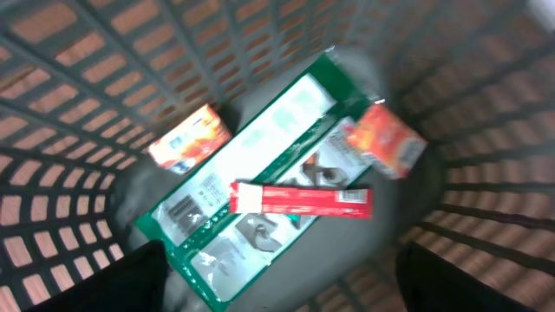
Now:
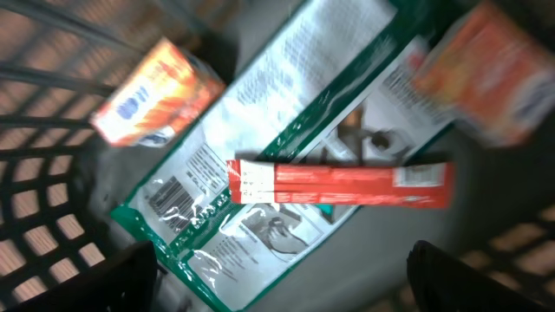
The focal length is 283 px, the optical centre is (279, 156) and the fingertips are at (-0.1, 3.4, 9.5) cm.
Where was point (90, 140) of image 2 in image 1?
[130, 167]
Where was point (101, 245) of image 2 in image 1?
[123, 247]
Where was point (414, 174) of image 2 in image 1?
[348, 194]
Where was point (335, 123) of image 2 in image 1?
[301, 162]
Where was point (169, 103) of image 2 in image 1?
[200, 141]
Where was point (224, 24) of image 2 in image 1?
[234, 99]
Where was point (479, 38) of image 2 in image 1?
[378, 119]
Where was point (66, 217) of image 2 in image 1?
[102, 222]
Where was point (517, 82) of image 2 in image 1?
[399, 141]
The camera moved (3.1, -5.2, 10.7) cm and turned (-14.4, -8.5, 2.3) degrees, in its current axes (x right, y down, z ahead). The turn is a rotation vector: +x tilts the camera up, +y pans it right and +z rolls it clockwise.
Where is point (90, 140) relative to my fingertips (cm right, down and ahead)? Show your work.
Same point in image 1: (130, 167)
Lens distortion: small
With the camera's turn undone = (130, 167) rotated by (14.4, 8.5, -2.3) degrees = (177, 101)
Disparity in x = 177 − 90 = 87 px
Pixels from centre = 177 − 279 = -102 px
Depth = (focal length × move right − pixels from centre × move ahead) ÷ disparity = (283 × 3.1 − (-102) × 10.7) ÷ 87 = (877.3 − (-1091.4)) ÷ 87 = 1968.7 ÷ 87 = 22.6 cm
Right of the camera ≈ -15.3 cm
Down from the camera ≈ -1.2 cm
Offset = (right, down, depth) − fingertips = (-15.3, -1.2, 22.6) − (-0.1, 3.4, 9.5) = (-15.2, -4.6, 13.1) cm
Between the fingers? no
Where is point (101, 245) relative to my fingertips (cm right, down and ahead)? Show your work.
Same point in image 1: (123, 247)
Lens distortion: small
With the camera's turn undone = (123, 247) rotated by (14.4, 8.5, -2.3) degrees = (182, 174)
Disparity in x = 182 − 101 = 81 px
Pixels from centre = 182 − 279 = -97 px
Depth = (focal length × move right − pixels from centre × move ahead) ÷ disparity = (283 × 3.1 − (-97) × 10.7) ÷ 81 = (877.3 − (-1037.9)) ÷ 81 = 1915.2 ÷ 81 = 23.6 cm
Right of the camera ≈ -15.0 cm
Down from the camera ≈ 7.6 cm
Offset = (right, down, depth) − fingertips = (-15.0, 7.6, 23.6) − (-0.1, 3.4, 9.5) = (-14.9, 4.2, 14.1) cm
Between the fingers? no
